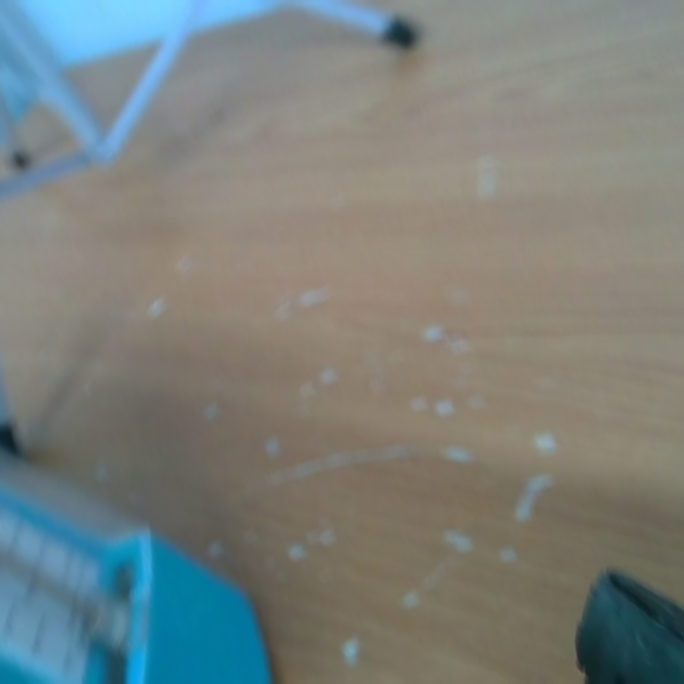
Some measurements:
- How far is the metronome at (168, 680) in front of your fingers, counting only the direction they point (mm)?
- approximately 55 mm
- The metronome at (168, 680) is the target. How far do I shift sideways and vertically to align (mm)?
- 36 mm left, 99 mm down
